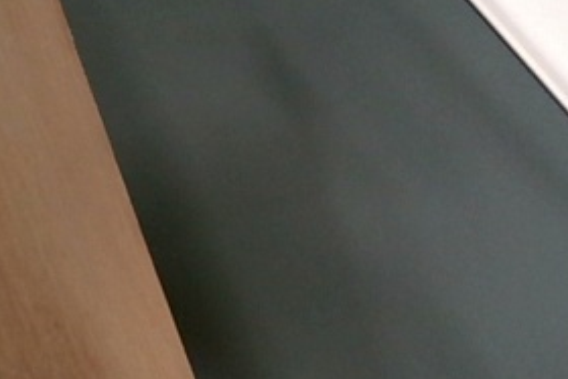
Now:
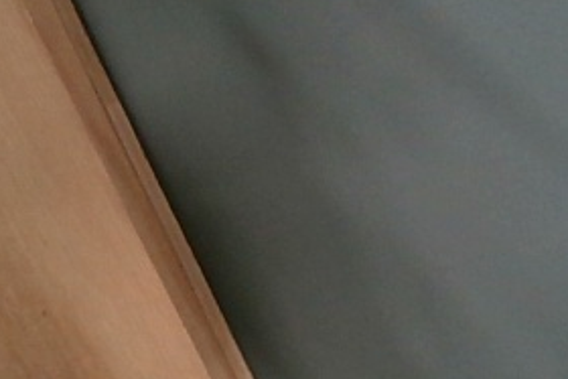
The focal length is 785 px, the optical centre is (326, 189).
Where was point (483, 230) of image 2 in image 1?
[350, 290]
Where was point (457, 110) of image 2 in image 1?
[328, 175]
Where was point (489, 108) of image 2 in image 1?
[356, 175]
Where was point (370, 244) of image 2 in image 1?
[248, 296]
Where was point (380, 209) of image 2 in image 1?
[257, 264]
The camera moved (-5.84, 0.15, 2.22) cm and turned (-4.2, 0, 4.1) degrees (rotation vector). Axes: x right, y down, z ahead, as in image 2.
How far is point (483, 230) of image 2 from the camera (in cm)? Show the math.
In image 1: (350, 290)
Lens distortion: small
Corrected for the turn = (350, 290) rotated by (4.2, 0, -4.1) degrees = (355, 230)
Shift in x = 355 − 483 = -128 px
Pixels from centre = 355 − 326 = 29 px
Depth = (focal length × move right − pixels from centre × move ahead) ÷ shift = (785 × (-5.84) − 29 × 2.22) ÷ (-128) = (-4584.4 − 64.38) ÷ (-128) = -4648.78 ÷ (-128) = 36.3 cm
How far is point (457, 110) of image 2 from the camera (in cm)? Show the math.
In image 1: (328, 175)
Lens distortion: small
Corrected for the turn = (328, 175) rotated by (4.2, 0, -4.1) degrees = (325, 117)
Shift in x = 325 − 457 = -132 px
Pixels from centre = 325 − 326 = -1 px
Depth = (focal length × move right − pixels from centre × move ahead) ÷ shift = (785 × (-5.84) − (-1) × 2.22) ÷ (-132) = (-4584.4 − (-2.22)) ÷ (-132) = -4582.18 ÷ (-132) = 34.7 cm
